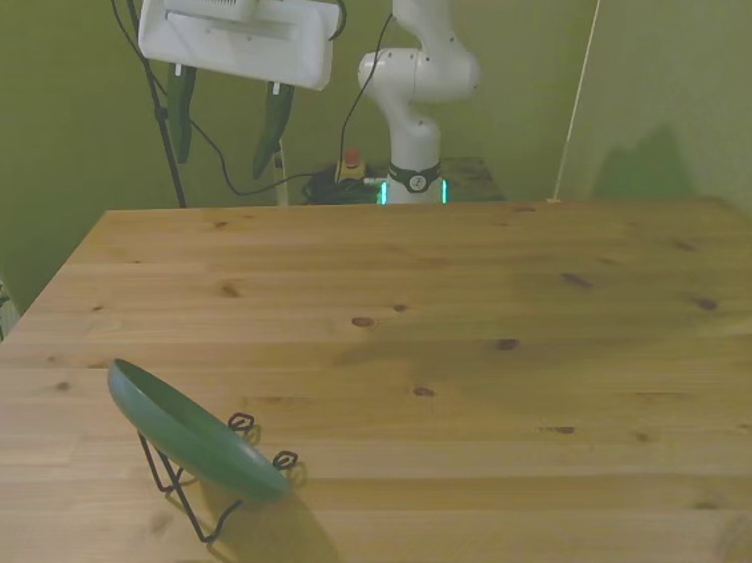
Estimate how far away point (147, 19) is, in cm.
51.8
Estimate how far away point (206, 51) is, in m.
0.509
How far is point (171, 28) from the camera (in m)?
0.515
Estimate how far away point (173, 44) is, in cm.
51.7
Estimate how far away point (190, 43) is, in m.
0.512
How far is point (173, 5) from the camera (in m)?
0.512
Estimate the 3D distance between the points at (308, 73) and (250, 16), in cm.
7.9
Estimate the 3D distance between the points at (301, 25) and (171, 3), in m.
0.140
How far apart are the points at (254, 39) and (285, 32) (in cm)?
3.1
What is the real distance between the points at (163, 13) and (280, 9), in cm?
12.4
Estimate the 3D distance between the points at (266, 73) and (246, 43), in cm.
3.5
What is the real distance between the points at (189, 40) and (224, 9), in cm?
4.6
